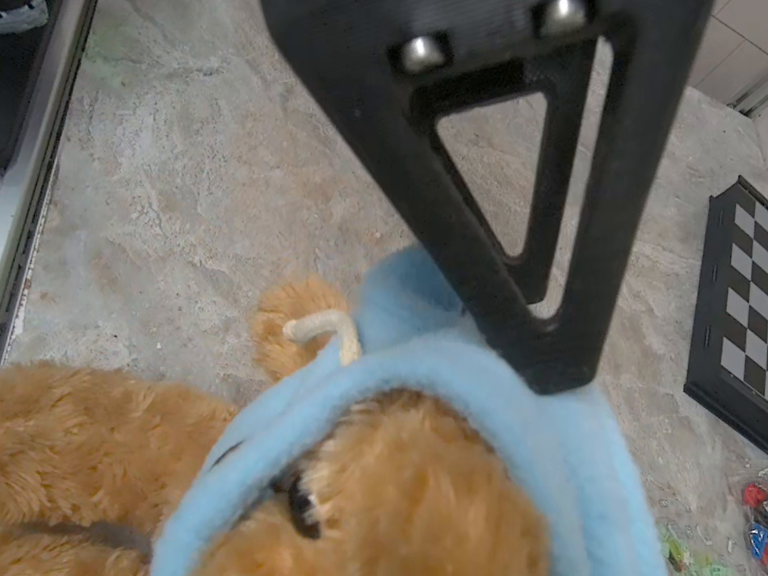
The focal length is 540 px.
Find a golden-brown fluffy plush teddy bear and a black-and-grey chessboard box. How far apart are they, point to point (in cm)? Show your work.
Golden-brown fluffy plush teddy bear: at (107, 433), depth ≈ 21.3 cm
Black-and-grey chessboard box: at (753, 382), depth ≈ 47.4 cm
Offset in the image plane ≈ 39.6 cm
Depth offset = 47.4 − 21.3 = 26.1 cm
Straight-line distance = √(offset in the image plane² + depth offset²) = √(39.6² + 26.1²) = 47.4 cm
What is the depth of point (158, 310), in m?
0.296
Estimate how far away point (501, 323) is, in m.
0.106
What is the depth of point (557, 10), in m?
0.067
